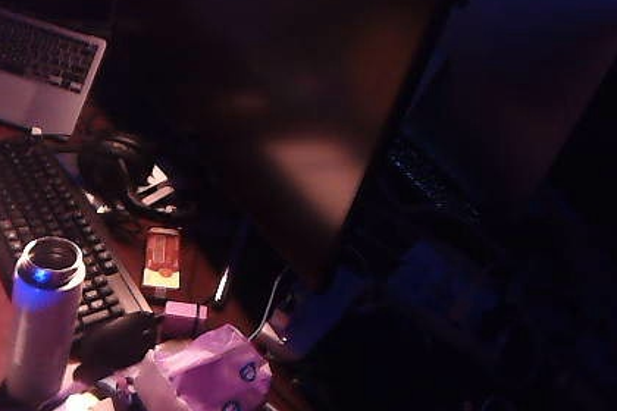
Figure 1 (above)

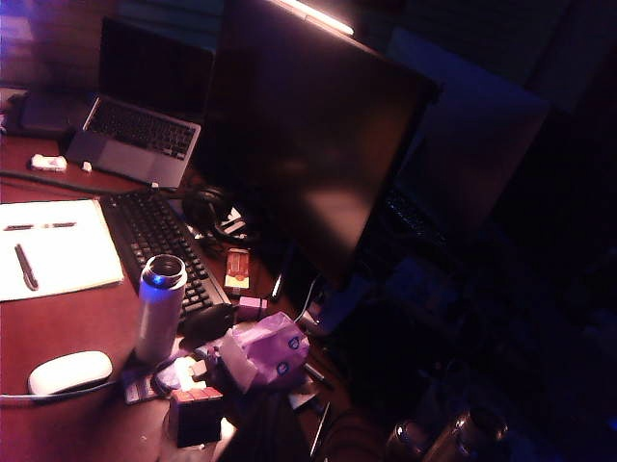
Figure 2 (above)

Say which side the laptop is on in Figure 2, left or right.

Left.

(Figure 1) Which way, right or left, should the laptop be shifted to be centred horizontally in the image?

Right.

